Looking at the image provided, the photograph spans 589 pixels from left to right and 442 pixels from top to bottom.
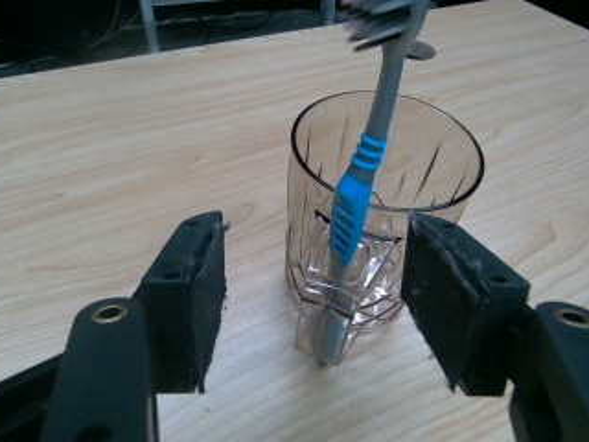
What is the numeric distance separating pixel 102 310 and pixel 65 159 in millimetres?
268

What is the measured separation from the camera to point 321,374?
7.87 inches

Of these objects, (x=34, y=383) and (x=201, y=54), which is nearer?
(x=34, y=383)

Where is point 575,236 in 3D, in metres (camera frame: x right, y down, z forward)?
(0.190, 0.011, 0.278)

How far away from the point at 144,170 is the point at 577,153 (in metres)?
0.348

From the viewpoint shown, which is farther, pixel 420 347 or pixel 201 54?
pixel 201 54

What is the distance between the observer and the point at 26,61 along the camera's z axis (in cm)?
156.1

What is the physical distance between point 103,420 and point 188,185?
0.803 feet

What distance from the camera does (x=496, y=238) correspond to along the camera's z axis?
27.0 cm

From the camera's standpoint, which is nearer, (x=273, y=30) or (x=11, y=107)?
(x=11, y=107)

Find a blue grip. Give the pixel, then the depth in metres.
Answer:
(352, 209), 0.126 metres

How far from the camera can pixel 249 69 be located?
0.393 m

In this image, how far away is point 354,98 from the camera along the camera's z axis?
194mm

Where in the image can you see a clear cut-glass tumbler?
[400,185]

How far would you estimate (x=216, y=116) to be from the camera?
13.22 inches

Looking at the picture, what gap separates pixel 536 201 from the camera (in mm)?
298

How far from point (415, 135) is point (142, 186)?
7.21 inches

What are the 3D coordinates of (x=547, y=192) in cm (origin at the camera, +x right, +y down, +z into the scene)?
(18.8, -2.1, 30.5)

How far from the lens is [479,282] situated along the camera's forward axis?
0.074 meters
